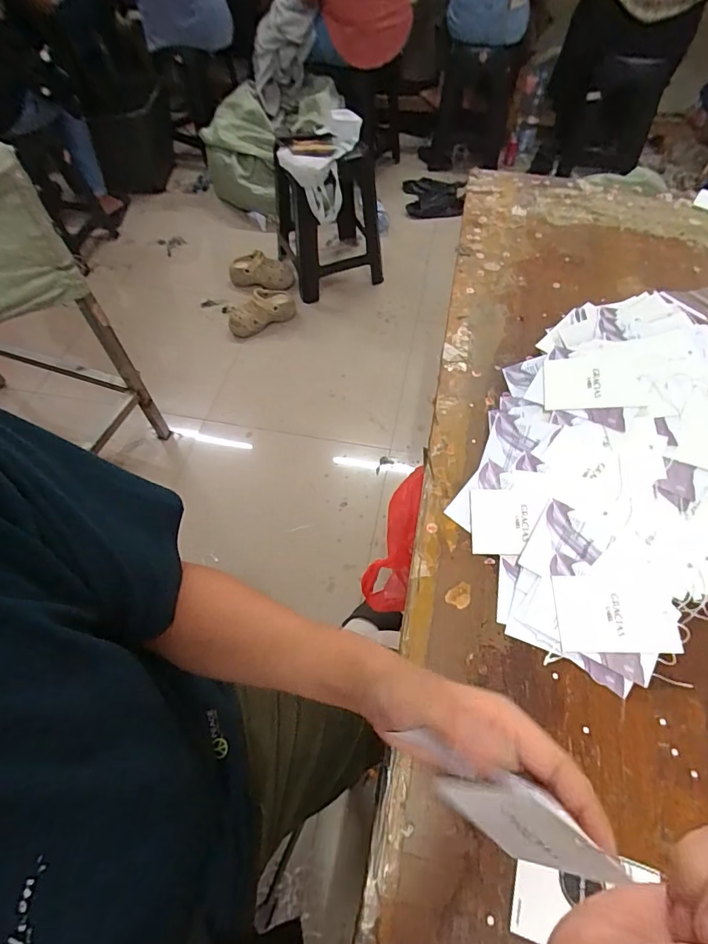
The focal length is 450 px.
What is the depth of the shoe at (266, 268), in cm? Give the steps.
Edges: (228, 268), (294, 272)
Physical span parallel to the image plane ≈ 24.6 cm
Span in pixels = √((294 - 228)² + (272 - 268)²) = 66 px
Distance = focal length · physical span / span in pixels = 450 · 24.6 / 66 = 167.7 cm
